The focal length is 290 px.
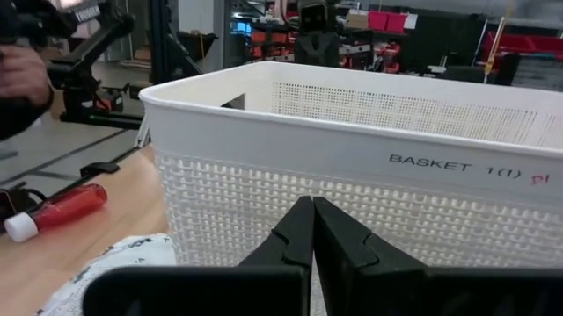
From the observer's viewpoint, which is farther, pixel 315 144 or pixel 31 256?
pixel 31 256

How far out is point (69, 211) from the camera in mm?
369

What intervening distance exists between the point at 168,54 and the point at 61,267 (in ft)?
1.665

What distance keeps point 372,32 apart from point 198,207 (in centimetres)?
206.8

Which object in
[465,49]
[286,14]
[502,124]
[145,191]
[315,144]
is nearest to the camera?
[315,144]

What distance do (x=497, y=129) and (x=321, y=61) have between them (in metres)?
0.245

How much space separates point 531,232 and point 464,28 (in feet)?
14.283

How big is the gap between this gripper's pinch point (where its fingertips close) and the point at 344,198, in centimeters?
2.6

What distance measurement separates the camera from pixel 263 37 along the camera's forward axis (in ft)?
7.974

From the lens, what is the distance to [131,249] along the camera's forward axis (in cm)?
26.5

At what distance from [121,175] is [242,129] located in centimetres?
46.5

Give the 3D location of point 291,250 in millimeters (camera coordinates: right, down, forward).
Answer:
(2, 21, 64)

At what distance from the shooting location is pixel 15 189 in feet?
1.180

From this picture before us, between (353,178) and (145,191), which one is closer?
(353,178)

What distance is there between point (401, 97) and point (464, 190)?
0.259m

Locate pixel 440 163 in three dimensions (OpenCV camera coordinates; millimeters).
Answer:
(62, 2, 112)

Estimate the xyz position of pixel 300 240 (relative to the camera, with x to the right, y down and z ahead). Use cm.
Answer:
(0.4, 2.0, 7.0)

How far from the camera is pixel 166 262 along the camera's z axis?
9.87 inches

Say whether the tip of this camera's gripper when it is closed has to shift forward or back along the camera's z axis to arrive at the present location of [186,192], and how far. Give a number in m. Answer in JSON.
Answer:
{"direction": "forward", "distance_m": 0.036}

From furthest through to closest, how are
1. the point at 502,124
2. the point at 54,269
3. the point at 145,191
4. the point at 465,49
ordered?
the point at 465,49 > the point at 145,191 > the point at 502,124 > the point at 54,269

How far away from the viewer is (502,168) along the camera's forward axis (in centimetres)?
10.9

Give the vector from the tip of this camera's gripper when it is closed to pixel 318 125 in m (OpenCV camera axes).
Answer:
(0.004, -0.032, 0.007)

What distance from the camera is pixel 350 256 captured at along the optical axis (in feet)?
0.201

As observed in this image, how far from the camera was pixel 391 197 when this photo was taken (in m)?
0.123

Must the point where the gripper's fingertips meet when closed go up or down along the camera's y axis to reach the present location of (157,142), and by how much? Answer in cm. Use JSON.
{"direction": "up", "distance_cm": 2.7}

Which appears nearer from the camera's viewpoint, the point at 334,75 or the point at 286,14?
the point at 334,75

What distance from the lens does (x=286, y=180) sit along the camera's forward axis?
0.130 metres
